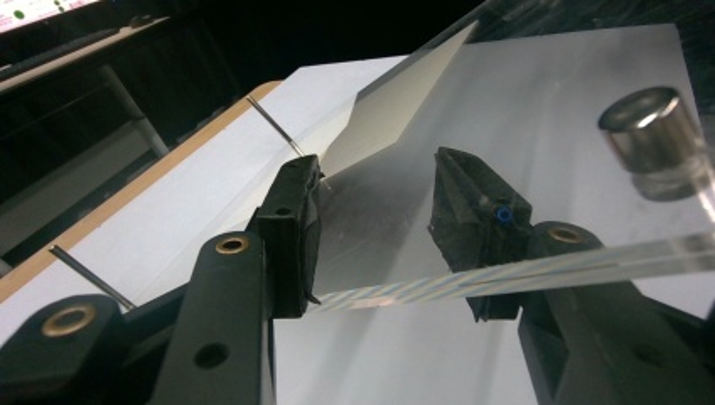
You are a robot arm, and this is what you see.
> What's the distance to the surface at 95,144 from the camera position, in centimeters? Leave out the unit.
168.3
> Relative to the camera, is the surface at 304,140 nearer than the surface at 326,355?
no
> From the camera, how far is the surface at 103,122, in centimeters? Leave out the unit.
169.9
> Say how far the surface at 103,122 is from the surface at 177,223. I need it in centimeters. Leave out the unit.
173.7
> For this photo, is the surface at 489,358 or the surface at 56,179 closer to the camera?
surface at 489,358
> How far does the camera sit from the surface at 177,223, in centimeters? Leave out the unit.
34.9
